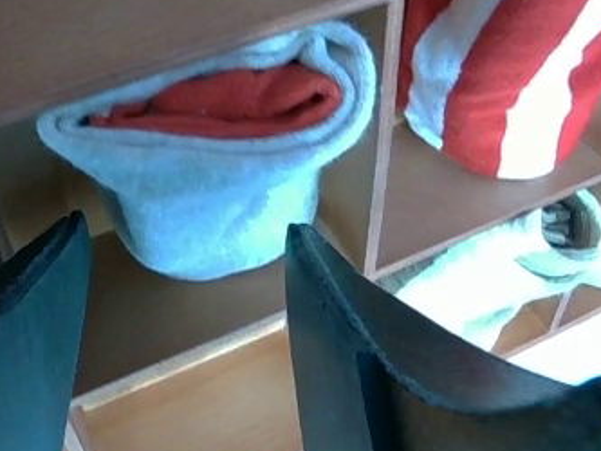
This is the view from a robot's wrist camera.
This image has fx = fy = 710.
Q: Taking 6 inches as the threshold, is the surface at (51, 67) beyond it from the camera? Format: JSON
A: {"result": false}
Q: Taking 4.5 inches as the threshold, is the surface at (156, 231) beyond it from the camera? Format: JSON
A: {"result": true}
Q: Taking 2.8 inches as the threshold, is the surface at (414, 64) beyond it from the camera? Format: JSON
A: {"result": true}
Q: Taking 2 inches as the threshold, is the surface at (105, 18) beyond it from the camera? Format: JSON
A: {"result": true}
Q: Taking 10 inches as the threshold, is the surface at (545, 123) beyond it from the camera? Format: JSON
A: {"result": false}
